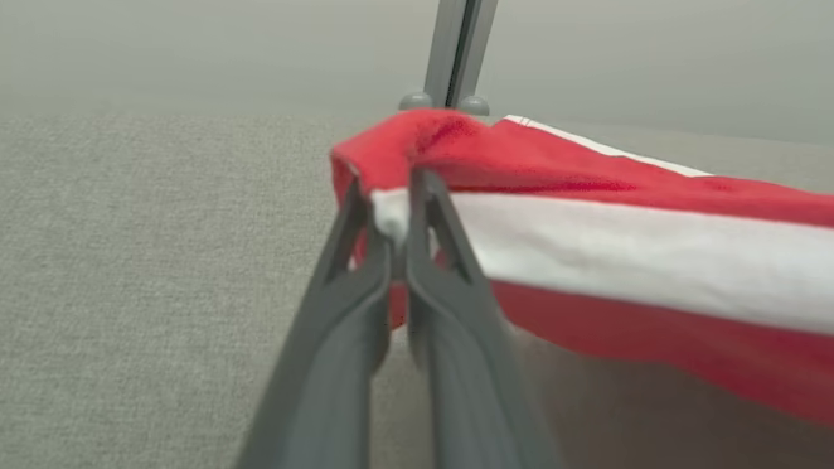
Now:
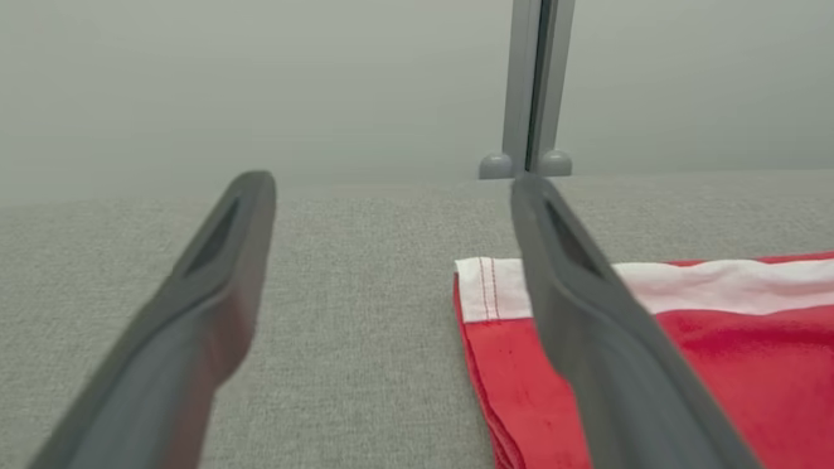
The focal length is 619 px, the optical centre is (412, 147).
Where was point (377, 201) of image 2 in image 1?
[284, 115]
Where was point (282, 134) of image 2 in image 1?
[201, 47]
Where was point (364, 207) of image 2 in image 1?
[270, 120]
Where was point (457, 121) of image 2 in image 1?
[382, 55]
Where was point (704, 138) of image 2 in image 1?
[618, 100]
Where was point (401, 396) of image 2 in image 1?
[277, 294]
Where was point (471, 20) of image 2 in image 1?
out of view
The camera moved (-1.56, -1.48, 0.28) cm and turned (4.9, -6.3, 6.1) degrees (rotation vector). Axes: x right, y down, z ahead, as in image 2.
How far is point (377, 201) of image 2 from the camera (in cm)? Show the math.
In image 1: (284, 115)
Lens distortion: small
Corrected for the turn = (284, 115) rotated by (-4.9, 6.3, -6.1) degrees = (354, 178)
Disparity in x = 354 - 377 = -23 px
Pixels from centre = 354 - 412 = -58 px
Depth = (focal length · move right - pixels from centre · move ahead) / disparity = (619 · (-1.56) - (-58) · 0.28) / (-23) = (-965.64 - (-16.24)) / (-23) = -949.4 / (-23) = 41.3 cm
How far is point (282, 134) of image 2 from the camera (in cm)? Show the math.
In image 1: (201, 47)
Lens distortion: small
Corrected for the turn = (201, 47) rotated by (-4.9, 6.3, -6.1) degrees = (270, 121)
Disparity in y = 121 - 134 = -13 px
Pixels from centre = 121 - 147 = -26 px
Depth = (focal length · move down - pixels from centre · move ahead) / disparity = (619 · (-1.48) - (-26) · 0.28) / (-13) = (-916.12 - (-7.28)) / (-13) = -908.84 / (-13) = 69.9 cm
